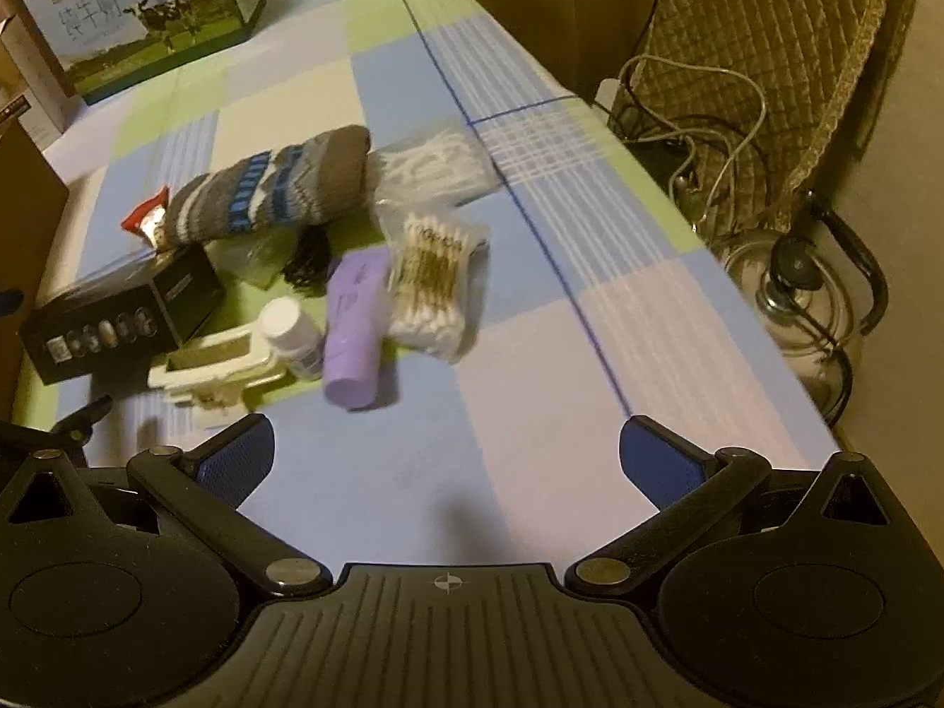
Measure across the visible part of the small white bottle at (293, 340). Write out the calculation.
Physical size: about 2.5 cm
Edge pixels: (277, 353), (315, 324)
Apparent size = sqrt((315 - 277)^2 + (353 - 324)^2) = 48 px
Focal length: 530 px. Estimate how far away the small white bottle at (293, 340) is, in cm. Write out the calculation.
Depth = focal length * physical size / apparent size = 530 * 2.5 / 48 = 27.6 cm
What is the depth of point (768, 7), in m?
0.532
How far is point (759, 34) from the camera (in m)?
0.569
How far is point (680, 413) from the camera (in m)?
0.238
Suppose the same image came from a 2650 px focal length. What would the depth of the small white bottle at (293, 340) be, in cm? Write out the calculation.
Depth = focal length * physical size / apparent size = 2650 * 2.5 / 48 = 138.0 cm
